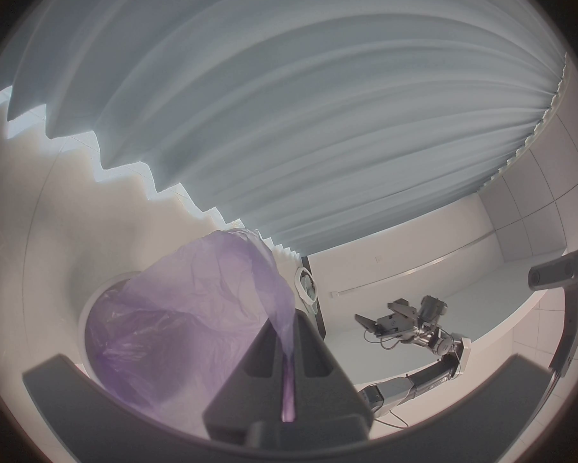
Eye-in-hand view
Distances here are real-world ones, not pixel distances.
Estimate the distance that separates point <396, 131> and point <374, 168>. 21.9 cm.
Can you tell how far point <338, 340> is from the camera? 161.7 cm.
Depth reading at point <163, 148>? 37.7 cm.
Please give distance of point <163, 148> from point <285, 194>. 49.9 cm.
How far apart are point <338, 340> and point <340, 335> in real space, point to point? 12.5 cm.
